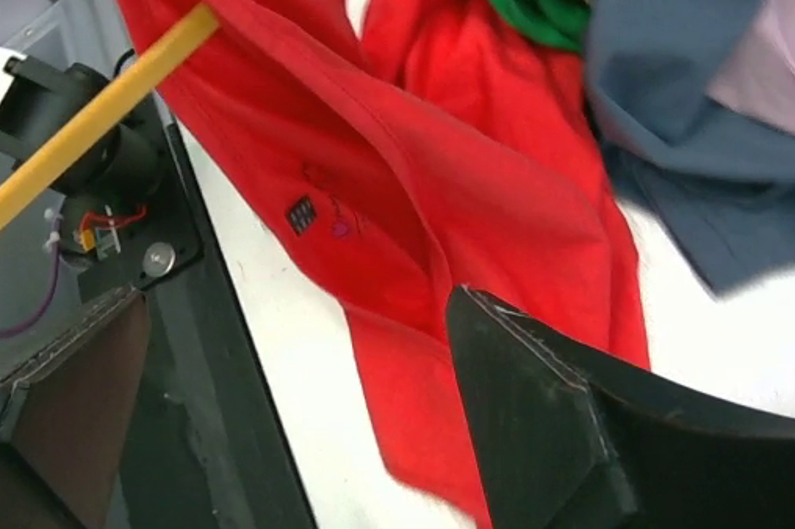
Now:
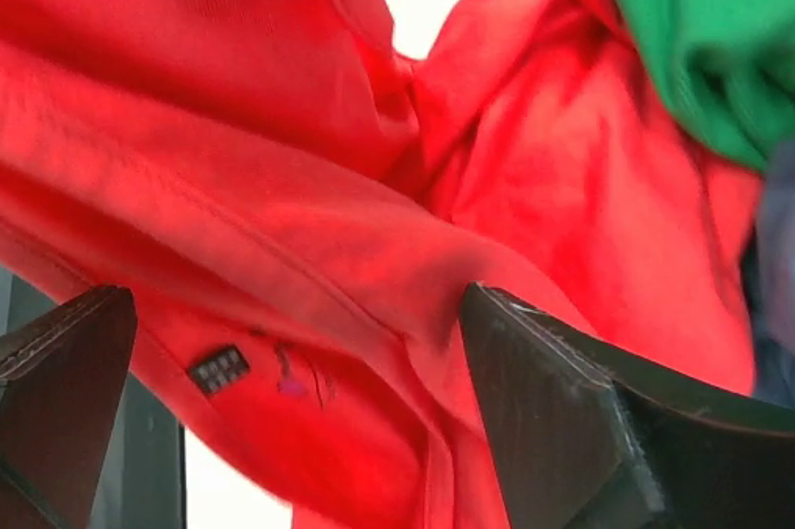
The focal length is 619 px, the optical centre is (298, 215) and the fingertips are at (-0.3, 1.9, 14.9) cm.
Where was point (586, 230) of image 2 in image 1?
[487, 114]
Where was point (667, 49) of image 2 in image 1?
out of view
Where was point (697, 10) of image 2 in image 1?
out of view
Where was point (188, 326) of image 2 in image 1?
[283, 181]
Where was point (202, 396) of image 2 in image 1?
[295, 235]
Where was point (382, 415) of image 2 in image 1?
[397, 244]
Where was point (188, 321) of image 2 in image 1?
[282, 177]
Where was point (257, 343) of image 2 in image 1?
[320, 194]
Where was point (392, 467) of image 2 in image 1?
[409, 278]
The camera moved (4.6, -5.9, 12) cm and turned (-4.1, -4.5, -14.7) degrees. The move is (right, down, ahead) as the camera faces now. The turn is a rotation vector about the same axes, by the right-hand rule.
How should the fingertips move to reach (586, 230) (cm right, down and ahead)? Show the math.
In image 1: (487, 114)
Lens distortion: small
Without the rotation = (487, 114) rotated by (4.1, 4.5, 14.7) degrees = (570, 125)
Shift in y = 125 - 230 = -105 px
Pixels from centre = 125 - 215 = -90 px
Depth = (focal length · move down - pixels from centre · move ahead) / shift = (619 · (-5.9) - (-90) · 12) / (-105) = (-3652.1 - (-1080)) / (-105) = -2572.1 / (-105) = 24.5 cm
Right of the camera = (x - centre x) · depth / focal length = (586 - 298) · 24.5 / 619 = 11.4 cm
Down from the camera = (y - centre y) · depth / focal length = (230 - 215) · 24.5 / 619 = 0.6 cm
From the fingertips = (right, down, depth) - fingertips = (11.4, 0.6, 24.5) - (-0.3, 1.9, 14.9) = (11.7, -1.3, 9.6) cm
Between the fingers? no
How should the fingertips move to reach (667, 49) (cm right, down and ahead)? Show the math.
In image 1: out of view, so can't triangulate
Estimated depth ≈ 21.0 cm
Right of the camera ≈ 12.7 cm
Down from the camera ≈ -5.7 cm
From the fingertips = (right, down, depth) - fingertips = (12.7, -5.7, 21.0) - (-0.3, 1.9, 14.9) = (13.0, -7.6, 6.1) cm
Between the fingers? no
